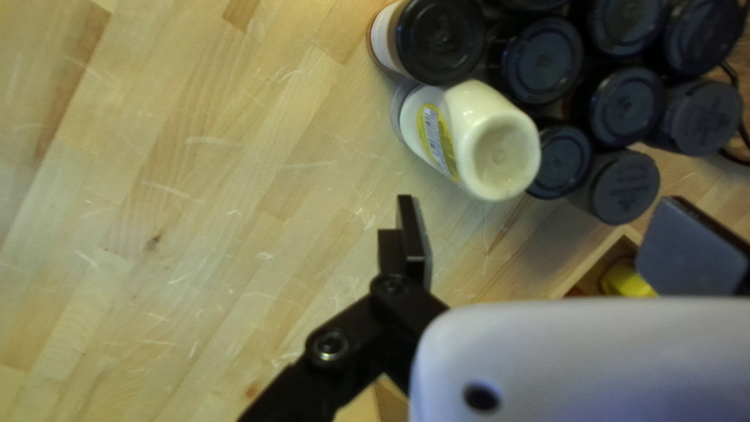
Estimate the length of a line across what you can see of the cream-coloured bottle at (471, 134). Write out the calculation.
Actual span ≈ 4.8 cm
Edges: (443, 175), (501, 94)
Apparent span = √((501 - 443)² + (175 - 94)²) = 100 px
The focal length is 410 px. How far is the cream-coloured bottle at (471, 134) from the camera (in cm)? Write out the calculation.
Distance = focal length × actual span / apparent span = 410 × 4.8 / 100 = 19.7 cm
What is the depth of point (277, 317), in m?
0.362
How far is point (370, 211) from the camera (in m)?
0.337
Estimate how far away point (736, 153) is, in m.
0.342
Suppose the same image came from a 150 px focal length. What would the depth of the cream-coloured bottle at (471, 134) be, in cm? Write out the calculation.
Distance = focal length × actual span / apparent span = 150 × 4.8 / 100 = 7.2 cm
